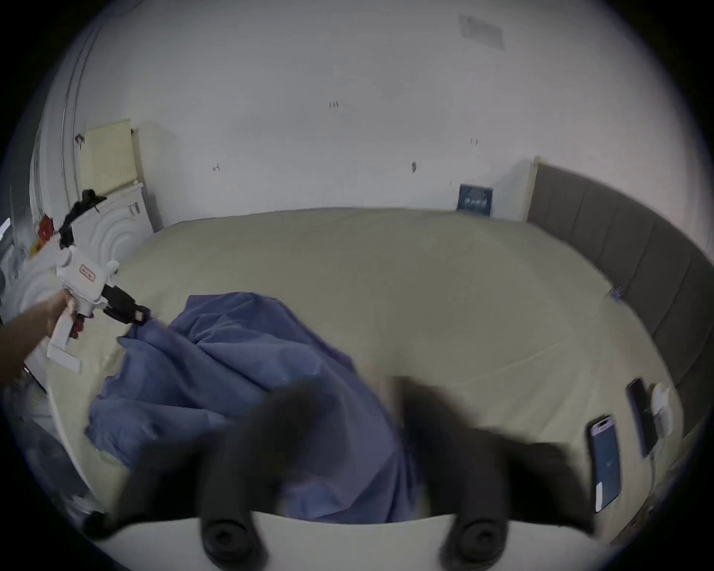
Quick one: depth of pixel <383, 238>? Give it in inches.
around 22.7 in

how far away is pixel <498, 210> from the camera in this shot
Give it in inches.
around 33.6 in

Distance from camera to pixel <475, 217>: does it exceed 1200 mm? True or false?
false

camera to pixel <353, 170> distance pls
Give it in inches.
around 32.8 in

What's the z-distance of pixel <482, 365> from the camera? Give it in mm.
around 241 mm

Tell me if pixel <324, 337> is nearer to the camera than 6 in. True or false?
false

